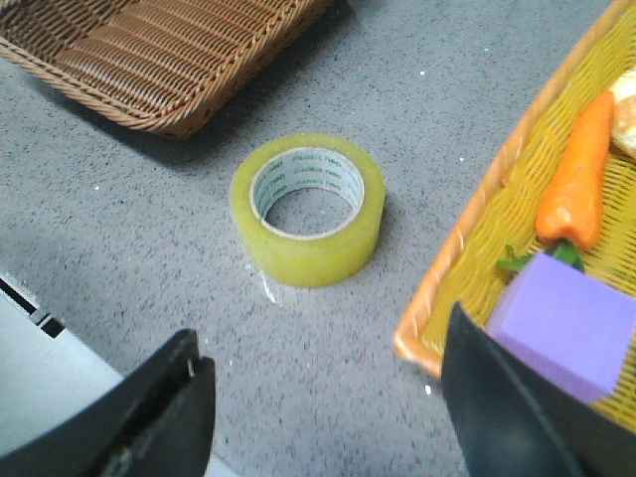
Query: In terms of distance to the camera, which is greater: the point at (304, 44) or the point at (168, 215)?
a: the point at (304, 44) b: the point at (168, 215)
Result: a
Query: Which is the more faraway one, the point at (477, 156) or the point at (487, 439)?
a: the point at (487, 439) b: the point at (477, 156)
Result: b
Query: What's the distance to the point at (14, 378) from the camera position?
a: 24.7 inches b: 45.7 inches
Result: b
Query: depth from camera for the point at (568, 367)
a: 19.3 inches b: 9.9 inches
Result: b
Query: Depth estimate for the point at (322, 237), please.
a: 12.9 inches b: 7.5 inches c: 4.4 inches
Result: a
Query: Measure the point at (487, 439) to the point at (322, 237), straight line.
a: 1.5 inches b: 9.4 inches c: 2.7 inches d: 5.1 inches
Result: b
